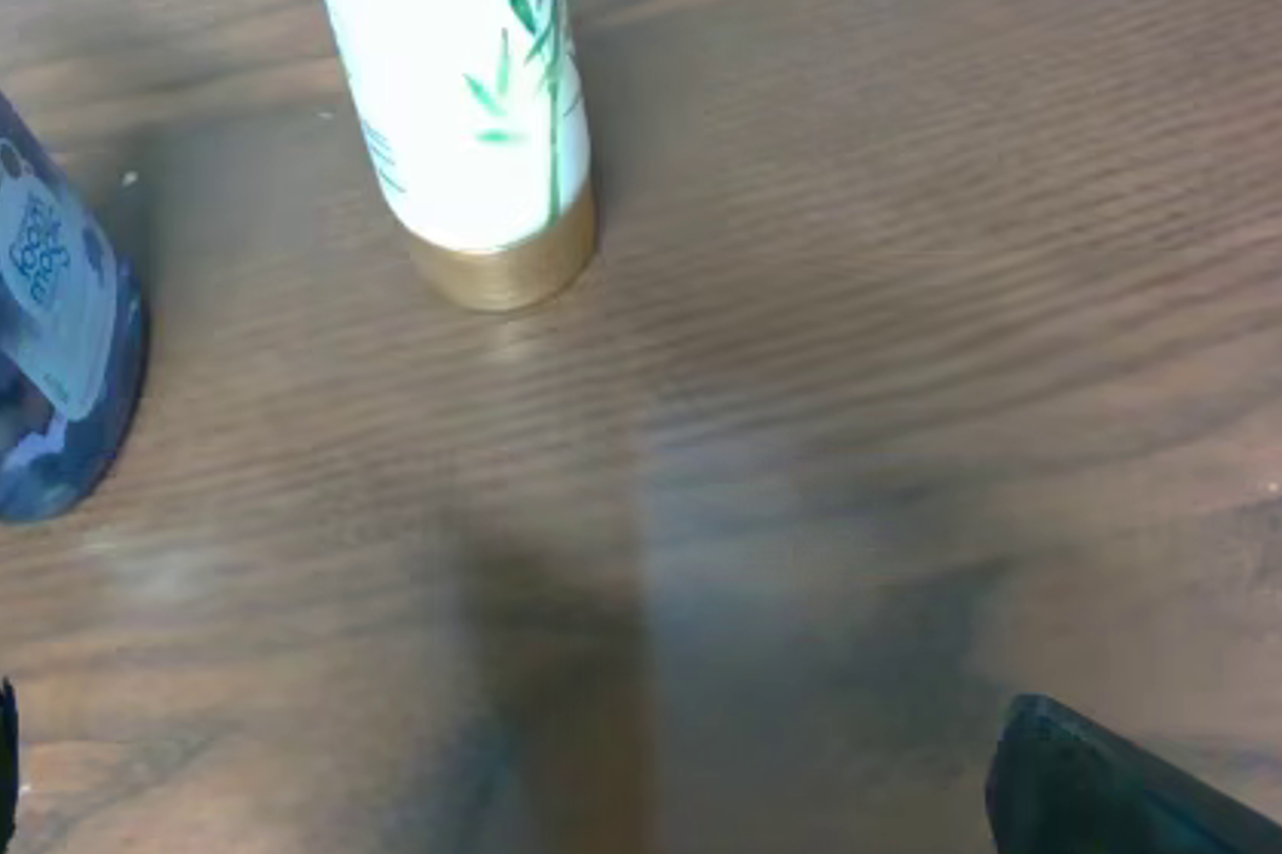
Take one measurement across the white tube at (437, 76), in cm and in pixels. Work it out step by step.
Physical size ≈ 4.6 cm
Edges: (353, 95), (574, 47)
Apparent size = √((574 − 353)² + (95 − 47)²) = 226 px
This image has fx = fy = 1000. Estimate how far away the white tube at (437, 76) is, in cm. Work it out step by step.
Depth = focal length × physical size / apparent size = 1000 × 4.6 / 226 = 20.4 cm
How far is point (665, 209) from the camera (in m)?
0.253
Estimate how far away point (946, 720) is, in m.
0.180
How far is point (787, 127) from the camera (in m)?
0.260
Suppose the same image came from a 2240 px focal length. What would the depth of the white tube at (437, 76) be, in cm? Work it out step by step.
Depth = focal length × physical size / apparent size = 2240 × 4.6 / 226 = 45.6 cm
